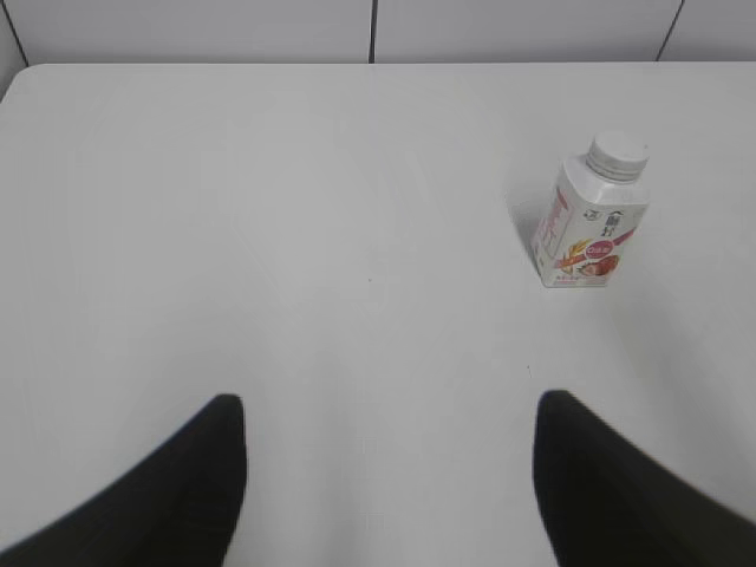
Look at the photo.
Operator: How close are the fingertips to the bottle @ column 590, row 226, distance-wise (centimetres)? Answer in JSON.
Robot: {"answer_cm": 30}
